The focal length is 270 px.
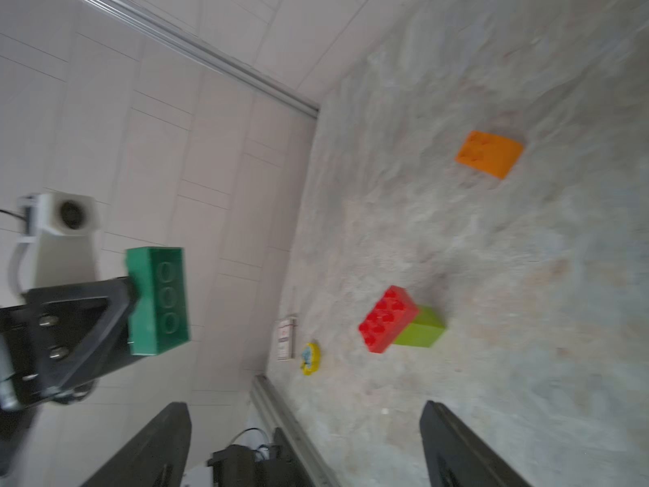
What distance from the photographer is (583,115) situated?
251mm

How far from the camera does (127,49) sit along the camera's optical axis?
581 mm

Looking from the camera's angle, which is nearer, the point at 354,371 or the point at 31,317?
the point at 31,317

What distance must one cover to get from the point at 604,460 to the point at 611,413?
0.029 metres

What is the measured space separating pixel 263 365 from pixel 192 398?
0.202 m

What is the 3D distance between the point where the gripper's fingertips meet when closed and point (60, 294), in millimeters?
203

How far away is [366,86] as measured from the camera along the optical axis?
0.571 m

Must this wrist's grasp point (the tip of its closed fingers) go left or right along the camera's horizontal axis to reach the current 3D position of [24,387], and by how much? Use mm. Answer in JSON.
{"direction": "left", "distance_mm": 197}

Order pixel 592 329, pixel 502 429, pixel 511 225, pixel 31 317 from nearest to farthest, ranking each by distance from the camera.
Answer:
pixel 31 317 < pixel 592 329 < pixel 502 429 < pixel 511 225

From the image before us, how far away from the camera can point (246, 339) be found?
746 mm

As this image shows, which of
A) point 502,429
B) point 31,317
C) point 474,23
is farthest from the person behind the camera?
point 474,23

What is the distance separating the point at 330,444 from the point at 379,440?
12.0 centimetres

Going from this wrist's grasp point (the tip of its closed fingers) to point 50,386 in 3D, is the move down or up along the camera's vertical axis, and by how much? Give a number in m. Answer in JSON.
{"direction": "down", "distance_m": 0.036}

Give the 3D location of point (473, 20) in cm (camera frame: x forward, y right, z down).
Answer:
(37.2, 18.4, -25.9)

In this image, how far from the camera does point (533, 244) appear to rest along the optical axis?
0.848 ft

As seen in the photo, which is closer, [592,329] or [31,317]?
[31,317]

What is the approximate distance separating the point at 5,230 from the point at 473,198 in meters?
0.818

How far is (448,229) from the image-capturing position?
33.4cm

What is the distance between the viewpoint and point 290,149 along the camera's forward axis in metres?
0.780

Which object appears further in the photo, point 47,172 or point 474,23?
point 47,172

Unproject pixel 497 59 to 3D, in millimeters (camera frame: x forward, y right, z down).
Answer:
(332, 190, -190)

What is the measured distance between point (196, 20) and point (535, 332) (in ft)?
2.510

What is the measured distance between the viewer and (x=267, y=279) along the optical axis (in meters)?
0.767

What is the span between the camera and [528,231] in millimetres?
264

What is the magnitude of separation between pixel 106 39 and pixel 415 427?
0.861m

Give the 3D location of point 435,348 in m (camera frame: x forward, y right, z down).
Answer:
(0.312, 0.123, 0.110)

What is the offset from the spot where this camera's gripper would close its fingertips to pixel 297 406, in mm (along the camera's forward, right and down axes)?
(447, -51, 256)
